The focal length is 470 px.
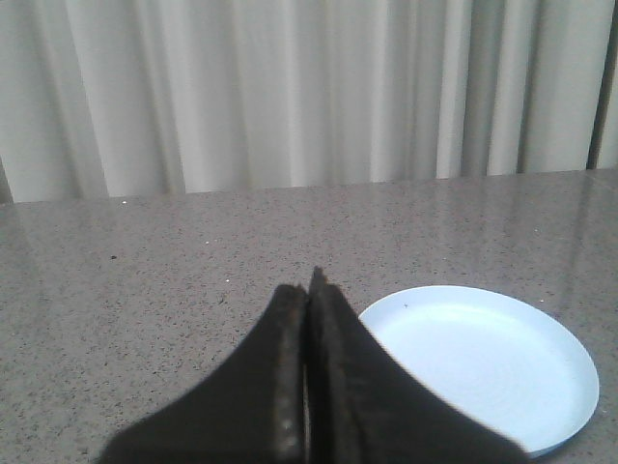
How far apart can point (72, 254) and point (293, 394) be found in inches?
24.56

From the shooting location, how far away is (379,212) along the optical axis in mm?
679

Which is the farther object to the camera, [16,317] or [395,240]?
[395,240]

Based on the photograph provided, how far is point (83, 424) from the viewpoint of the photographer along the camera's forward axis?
35.7cm

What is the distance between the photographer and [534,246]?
0.564 metres

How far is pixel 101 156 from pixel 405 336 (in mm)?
571

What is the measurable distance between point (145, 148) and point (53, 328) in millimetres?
376

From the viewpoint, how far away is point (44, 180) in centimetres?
78.2

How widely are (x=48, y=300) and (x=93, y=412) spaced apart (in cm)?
20.0

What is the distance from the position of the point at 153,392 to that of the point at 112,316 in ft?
0.426

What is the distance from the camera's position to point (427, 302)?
455 millimetres

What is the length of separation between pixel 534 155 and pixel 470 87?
0.169m

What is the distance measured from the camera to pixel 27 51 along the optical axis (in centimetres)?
70.8

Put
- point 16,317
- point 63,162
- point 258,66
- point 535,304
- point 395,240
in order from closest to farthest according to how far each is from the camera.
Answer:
point 535,304
point 16,317
point 395,240
point 258,66
point 63,162

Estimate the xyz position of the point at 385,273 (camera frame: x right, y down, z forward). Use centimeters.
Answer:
(8.5, 7.0, 52.7)

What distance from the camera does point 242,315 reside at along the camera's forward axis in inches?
18.52

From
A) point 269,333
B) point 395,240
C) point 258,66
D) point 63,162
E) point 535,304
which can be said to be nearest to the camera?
point 269,333

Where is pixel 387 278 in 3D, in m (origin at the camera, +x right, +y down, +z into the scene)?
(0.085, 0.075, 0.517)

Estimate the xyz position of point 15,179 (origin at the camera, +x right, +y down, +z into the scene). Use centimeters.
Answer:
(-47.4, -5.0, 77.0)

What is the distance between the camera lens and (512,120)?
76.0 cm

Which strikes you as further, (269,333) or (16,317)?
(16,317)

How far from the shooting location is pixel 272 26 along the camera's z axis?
0.699m

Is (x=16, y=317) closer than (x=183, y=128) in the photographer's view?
Yes
